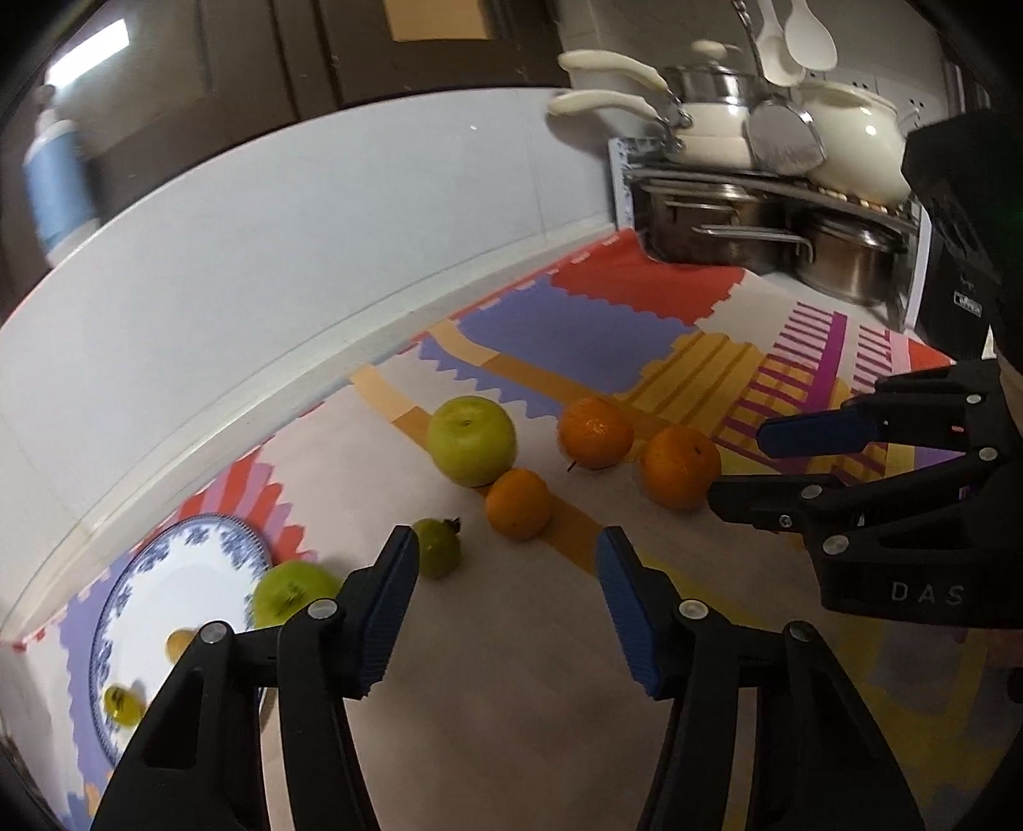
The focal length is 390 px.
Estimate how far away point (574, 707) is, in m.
0.124
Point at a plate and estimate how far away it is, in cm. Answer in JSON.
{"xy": [200, 573], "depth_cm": 19.8}
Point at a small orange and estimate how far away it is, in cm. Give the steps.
Pixel: (516, 506)
Opposite edges: (496, 530), (542, 479)
Size in pixels = √((542 − 496)² + (530 − 479)²) = 69 px
Actual size ≈ 3.3 cm
Depth = focal length × actual size ÷ size in pixels = 390 × 3.3 ÷ 69 = 18.7 cm
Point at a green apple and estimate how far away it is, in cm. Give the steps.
Pixel: (470, 434)
Opposite edges: (436, 465), (507, 415)
Size in pixels = √((507 − 436)² + (465 − 415)²) = 87 px
Actual size ≈ 4.5 cm
Depth = focal length × actual size ÷ size in pixels = 390 × 4.5 ÷ 87 = 20.2 cm
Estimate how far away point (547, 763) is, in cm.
10.8
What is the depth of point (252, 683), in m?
0.059
